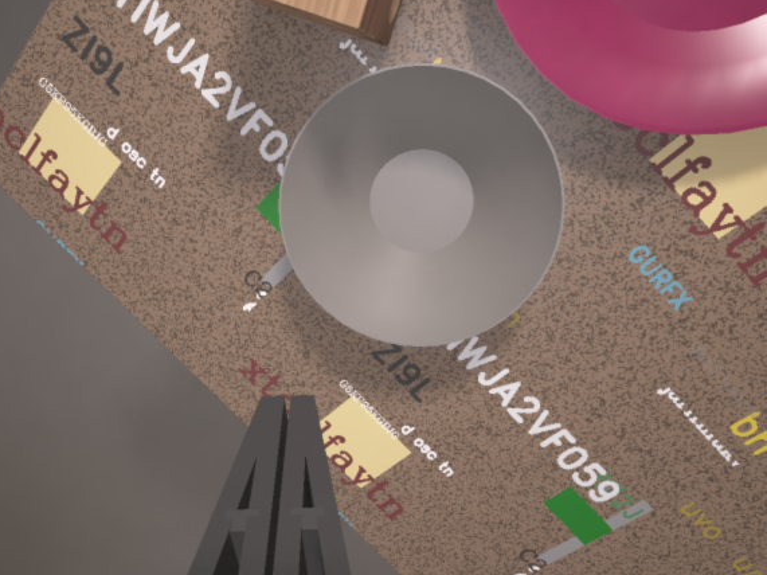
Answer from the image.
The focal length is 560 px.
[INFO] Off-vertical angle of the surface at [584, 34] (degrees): 60 deg
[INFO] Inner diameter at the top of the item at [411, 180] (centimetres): 12.4 cm
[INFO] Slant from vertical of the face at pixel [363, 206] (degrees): 47 deg
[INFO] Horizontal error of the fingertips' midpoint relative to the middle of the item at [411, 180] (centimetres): 0.5 cm
